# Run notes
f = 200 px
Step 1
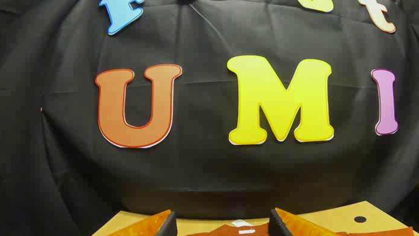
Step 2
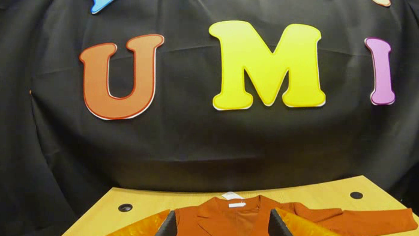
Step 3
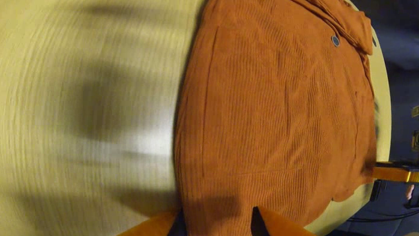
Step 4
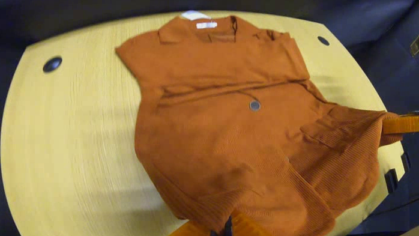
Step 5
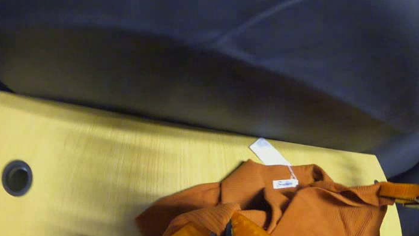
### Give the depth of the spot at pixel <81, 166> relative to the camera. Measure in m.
0.179

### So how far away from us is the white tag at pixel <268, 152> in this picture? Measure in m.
0.296

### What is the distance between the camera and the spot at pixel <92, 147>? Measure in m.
0.200

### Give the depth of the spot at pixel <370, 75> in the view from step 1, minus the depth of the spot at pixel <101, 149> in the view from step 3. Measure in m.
0.382

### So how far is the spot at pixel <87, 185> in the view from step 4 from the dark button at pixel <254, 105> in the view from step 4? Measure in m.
0.341

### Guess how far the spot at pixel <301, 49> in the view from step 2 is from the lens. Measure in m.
0.490

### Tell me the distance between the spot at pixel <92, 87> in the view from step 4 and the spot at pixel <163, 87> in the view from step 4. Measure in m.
0.151

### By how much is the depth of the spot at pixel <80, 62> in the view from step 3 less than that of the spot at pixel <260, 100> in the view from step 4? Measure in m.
0.253

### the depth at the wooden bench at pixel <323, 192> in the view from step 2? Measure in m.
0.540

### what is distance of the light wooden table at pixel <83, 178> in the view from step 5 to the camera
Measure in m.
0.172

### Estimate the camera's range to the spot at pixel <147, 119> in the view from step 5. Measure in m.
0.255

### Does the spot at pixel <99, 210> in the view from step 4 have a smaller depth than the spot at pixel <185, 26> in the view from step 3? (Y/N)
N

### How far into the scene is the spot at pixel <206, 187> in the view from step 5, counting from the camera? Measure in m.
0.218

